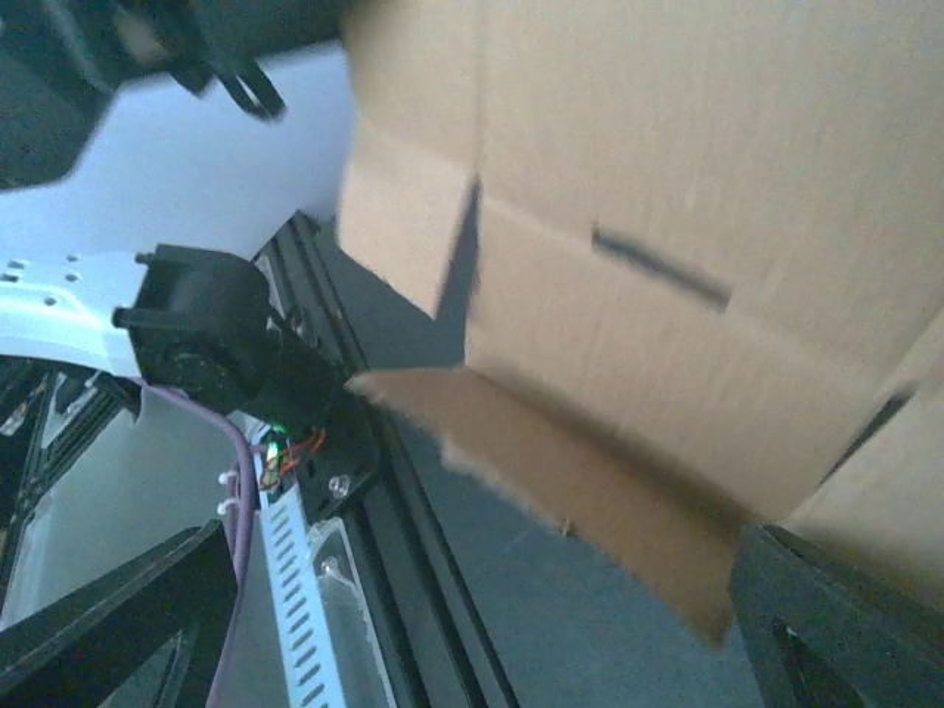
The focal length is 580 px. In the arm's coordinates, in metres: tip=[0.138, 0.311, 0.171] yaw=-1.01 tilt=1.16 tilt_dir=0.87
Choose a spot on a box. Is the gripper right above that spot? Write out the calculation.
Box: at (705, 180)
Going straight down, the gripper lands at: (748, 667)
Error right in the image ~ 0.051 m (measured parallel to the ground, though from here the point appears left of the landing spot)
Error up in the image ~ 0.051 m
Image right, in the arm's axes = (cos(yaw), sin(yaw)) = (cos(-1.01), sin(-1.01)) = (0.532, -0.847)
Image up, in the arm's axes = (-sin(yaw), cos(yaw)) = (0.847, 0.532)
Move = error right * image right + error up * image up = 0.051 * (0.532, -0.847) + 0.051 * (0.847, 0.532) = (0.070, -0.016) m
New position = tip + move = (0.138, 0.311) + (0.070, -0.016) = (0.208, 0.295) m
Length of the move = sqrt(0.070**2 + (-0.016)**2) = 0.072 m
Lined up (within 0.02 m)? 0.072 >= 0.02, so no
